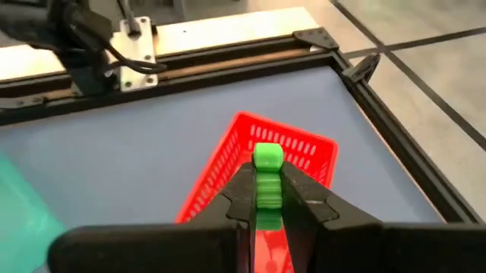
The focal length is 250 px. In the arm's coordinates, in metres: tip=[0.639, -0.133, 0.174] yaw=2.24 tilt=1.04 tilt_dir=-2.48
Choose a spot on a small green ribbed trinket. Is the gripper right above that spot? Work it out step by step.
Small green ribbed trinket: pixel (266, 176)
Going straight down, the gripper lands at: (265, 178)
Gap right in the image ≈ -0.001 m
Gap up in the image ≈ -0.006 m
Image right, in the arm's axes = (cos(yaw), sin(yaw)) = (cos(2.24), sin(2.24)) = (-0.620, 0.784)
Image up, in the arm's axes = (-sin(yaw), cos(yaw)) = (-0.784, -0.620)
Move = gap right · image right + gap up · image up = -0.001 · (-0.620, 0.784) + (-0.006) · (-0.784, -0.620) = (0.005, 0.003) m
New position = tip + move = (0.639, -0.133) + (0.005, 0.003) = (0.644, -0.130) m
Distance to move = √(0.005² + 0.003²) = 0.006 m
Lined up (within 0.02 m)? 0.006 < 0.02, so yes
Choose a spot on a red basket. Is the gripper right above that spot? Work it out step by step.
Red basket: pixel (292, 152)
Going straight down, the gripper lands at: (265, 178)
Gap right in the image ≈ 0.048 m
Gap up in the image ≈ 0.107 m
Image right, in the arm's axes = (cos(yaw), sin(yaw)) = (cos(2.24), sin(2.24)) = (-0.620, 0.784)
Image up, in the arm's axes = (-sin(yaw), cos(yaw)) = (-0.784, -0.620)
Move = gap right · image right + gap up · image up = 0.048 · (-0.620, 0.784) + 0.107 · (-0.784, -0.620) = (-0.114, -0.029) m
New position = tip + move = (0.639, -0.133) + (-0.114, -0.029) = (0.525, -0.162) m
Distance to move = √((-0.114)² + (-0.029)²) = 0.118 m
Lined up (within 0.02 m)? 0.118 ≥ 0.02, so no
